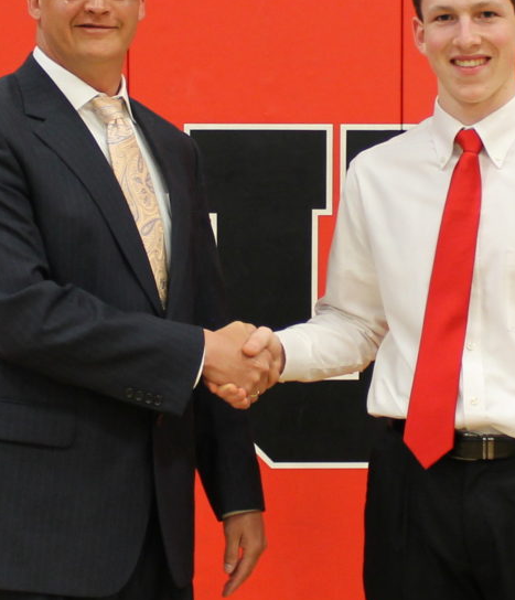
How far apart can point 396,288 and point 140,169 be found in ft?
1.52

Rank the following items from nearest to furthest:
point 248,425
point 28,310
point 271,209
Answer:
1. point 28,310
2. point 248,425
3. point 271,209

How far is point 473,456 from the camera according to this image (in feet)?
5.94

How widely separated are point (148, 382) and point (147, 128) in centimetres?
47

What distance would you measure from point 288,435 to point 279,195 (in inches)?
23.3

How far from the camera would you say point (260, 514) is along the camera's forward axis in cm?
210

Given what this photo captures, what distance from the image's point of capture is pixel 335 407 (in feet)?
9.57

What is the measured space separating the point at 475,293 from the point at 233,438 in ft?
1.69

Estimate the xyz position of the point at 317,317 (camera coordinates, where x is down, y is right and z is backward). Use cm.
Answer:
(3, 11, -214)

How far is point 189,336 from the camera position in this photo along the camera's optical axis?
181 cm

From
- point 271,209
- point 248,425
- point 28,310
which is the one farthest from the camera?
point 271,209

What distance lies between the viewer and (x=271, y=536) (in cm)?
293

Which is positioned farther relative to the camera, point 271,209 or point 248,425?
point 271,209

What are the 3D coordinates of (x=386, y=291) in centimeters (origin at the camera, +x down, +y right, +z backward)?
(-1, 21, -194)

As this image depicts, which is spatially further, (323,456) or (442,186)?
(323,456)

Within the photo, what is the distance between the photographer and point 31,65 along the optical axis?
1916mm

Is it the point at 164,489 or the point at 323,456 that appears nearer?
the point at 164,489

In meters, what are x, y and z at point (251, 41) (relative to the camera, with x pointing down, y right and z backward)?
(-0.63, -0.01, -2.88)

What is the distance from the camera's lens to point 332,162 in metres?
2.89

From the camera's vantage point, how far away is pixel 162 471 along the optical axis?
6.17ft

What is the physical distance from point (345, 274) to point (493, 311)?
329mm

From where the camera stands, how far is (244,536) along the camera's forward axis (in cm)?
209

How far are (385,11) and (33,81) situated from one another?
4.02 ft
